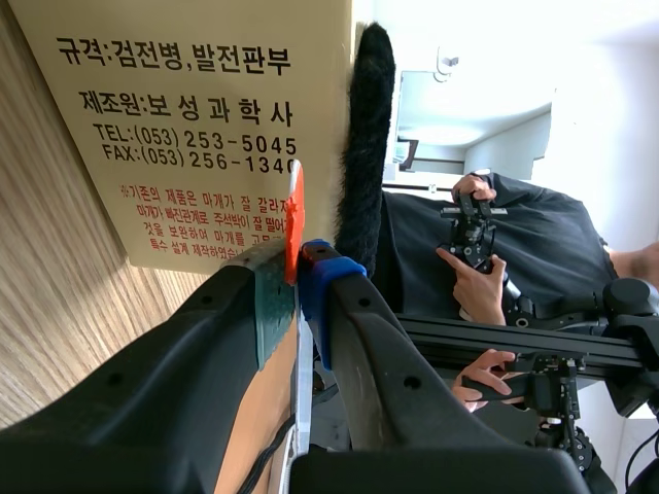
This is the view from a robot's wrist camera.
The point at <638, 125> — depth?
2.25m.
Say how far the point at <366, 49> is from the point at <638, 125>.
2.80m.
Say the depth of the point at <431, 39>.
2.36m.
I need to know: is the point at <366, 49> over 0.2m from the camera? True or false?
False.
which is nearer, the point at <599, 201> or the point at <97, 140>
The point at <97, 140>.
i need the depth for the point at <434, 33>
2.34m.
